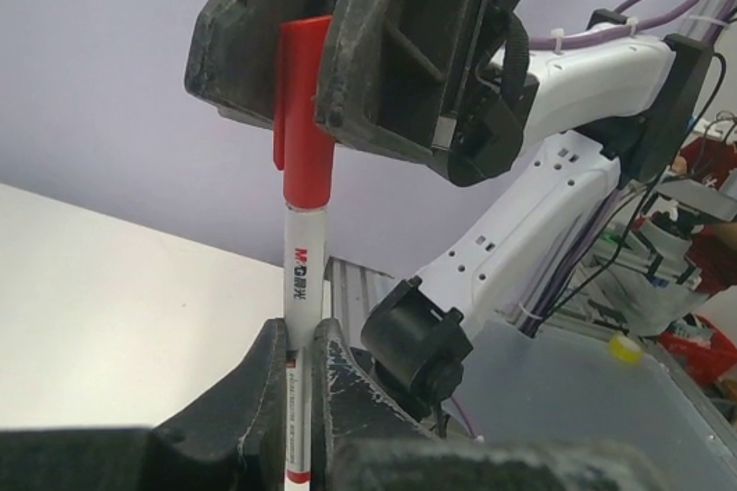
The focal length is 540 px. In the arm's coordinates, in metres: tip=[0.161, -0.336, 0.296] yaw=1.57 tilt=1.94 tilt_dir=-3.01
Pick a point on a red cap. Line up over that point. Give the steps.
Red cap: pixel (304, 147)
Where the gripper would land: (304, 329)
Offset right in the picture ≈ -0.016 m
Offset up in the picture ≈ -0.012 m (as if seen from straight overhead; perspective puts the point's pixel above the landing spot)
Picture right, in the arm's axes = (cos(yaw), sin(yaw)) = (cos(1.57), sin(1.57)) = (0.001, 1.000)
Picture up, in the arm's axes = (-sin(yaw), cos(yaw)) = (-1.000, 0.001)
Move = offset right · picture right + offset up · picture up = -0.016 · (0.001, 1.000) + (-0.012) · (-1.000, 0.001) = (0.012, -0.016) m
Target = tip + move = (0.161, -0.336) + (0.012, -0.016) = (0.173, -0.352) m
Distance to move = √(0.012² + (-0.016)²) = 0.02000 m
Already lined up (within 0.02 m)? 0.02000 ≥ 0.02, so no
